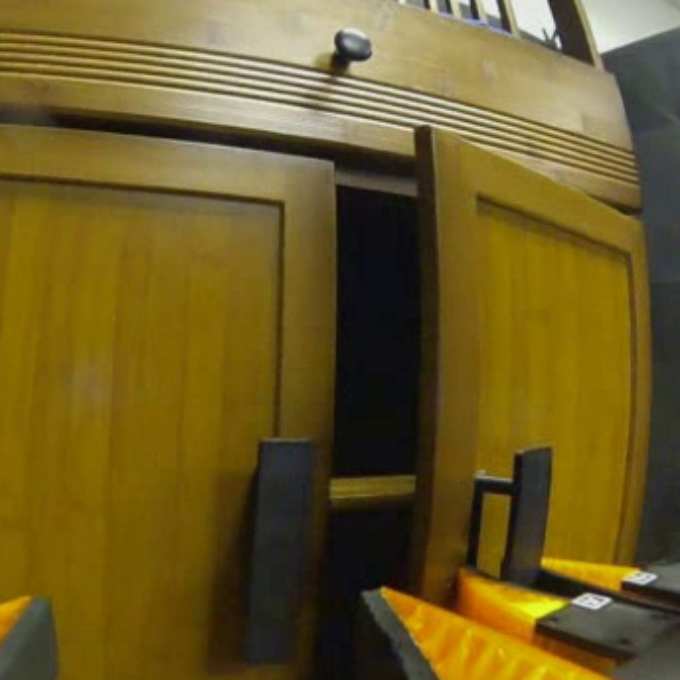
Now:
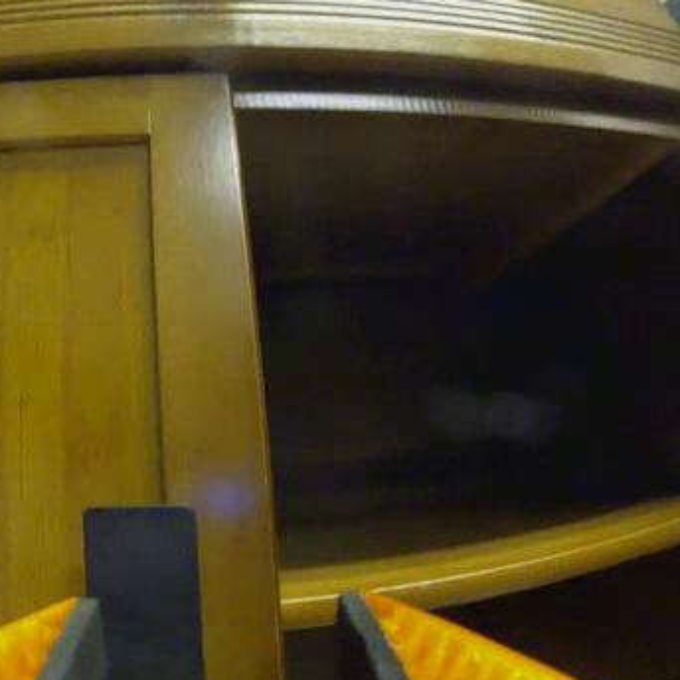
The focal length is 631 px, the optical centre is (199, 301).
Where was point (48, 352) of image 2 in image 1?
[215, 345]
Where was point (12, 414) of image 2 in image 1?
[191, 381]
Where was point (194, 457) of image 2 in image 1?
[293, 414]
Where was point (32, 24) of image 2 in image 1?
[207, 96]
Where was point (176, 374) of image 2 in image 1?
[289, 366]
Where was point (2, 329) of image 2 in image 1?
[188, 327]
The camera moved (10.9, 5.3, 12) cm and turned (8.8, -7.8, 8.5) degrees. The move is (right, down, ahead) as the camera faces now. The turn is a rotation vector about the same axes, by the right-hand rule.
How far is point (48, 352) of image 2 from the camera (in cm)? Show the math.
In image 1: (215, 345)
Lens distortion: too large to triangulate
Depth ≈ 19.8 cm
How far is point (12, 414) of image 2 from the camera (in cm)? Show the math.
In image 1: (191, 381)
Lens distortion: too large to triangulate
Depth ≈ 19.2 cm
